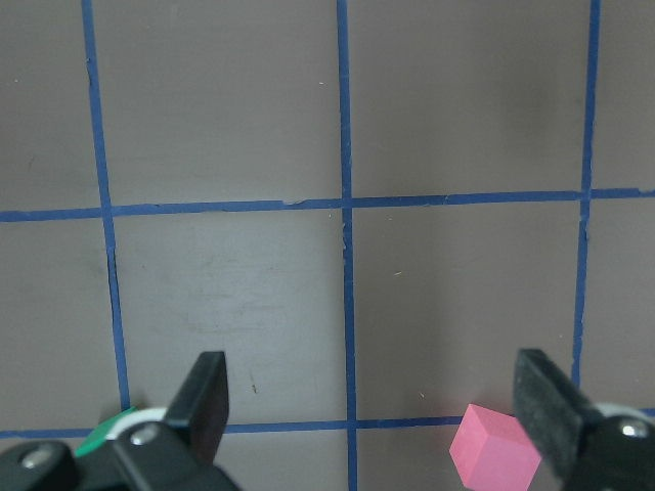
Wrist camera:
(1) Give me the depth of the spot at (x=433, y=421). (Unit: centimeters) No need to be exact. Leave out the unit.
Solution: 51
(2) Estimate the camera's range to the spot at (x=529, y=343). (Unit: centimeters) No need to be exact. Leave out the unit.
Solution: 50
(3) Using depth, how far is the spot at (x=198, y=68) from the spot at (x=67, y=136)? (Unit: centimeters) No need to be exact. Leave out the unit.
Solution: 14
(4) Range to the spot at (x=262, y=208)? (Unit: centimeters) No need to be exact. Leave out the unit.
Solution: 47
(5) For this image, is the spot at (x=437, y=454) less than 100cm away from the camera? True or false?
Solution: True.
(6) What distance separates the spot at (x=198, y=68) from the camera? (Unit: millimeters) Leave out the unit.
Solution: 451
